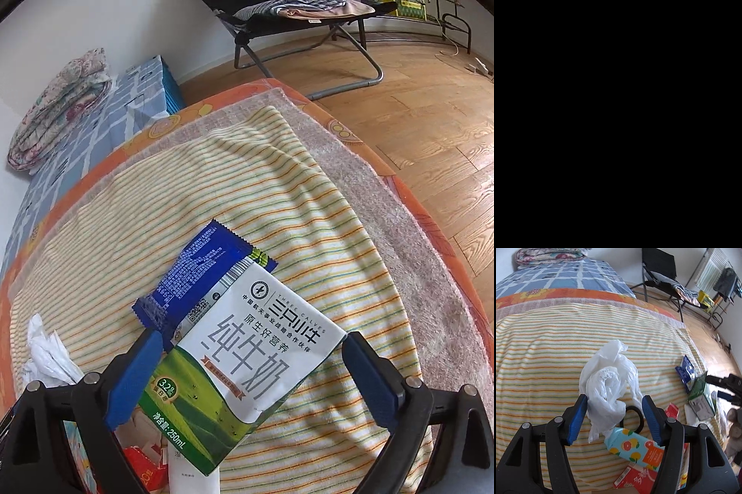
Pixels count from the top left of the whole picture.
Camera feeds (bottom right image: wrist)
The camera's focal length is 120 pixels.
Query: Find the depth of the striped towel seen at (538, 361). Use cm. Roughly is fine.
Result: approximately 14 cm
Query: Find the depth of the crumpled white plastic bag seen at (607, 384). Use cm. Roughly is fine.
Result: approximately 11 cm
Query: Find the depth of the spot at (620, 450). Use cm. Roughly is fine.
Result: approximately 12 cm
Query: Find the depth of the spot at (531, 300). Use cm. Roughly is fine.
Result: approximately 22 cm
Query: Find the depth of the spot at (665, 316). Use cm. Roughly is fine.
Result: approximately 36 cm
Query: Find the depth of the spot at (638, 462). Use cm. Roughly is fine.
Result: approximately 10 cm
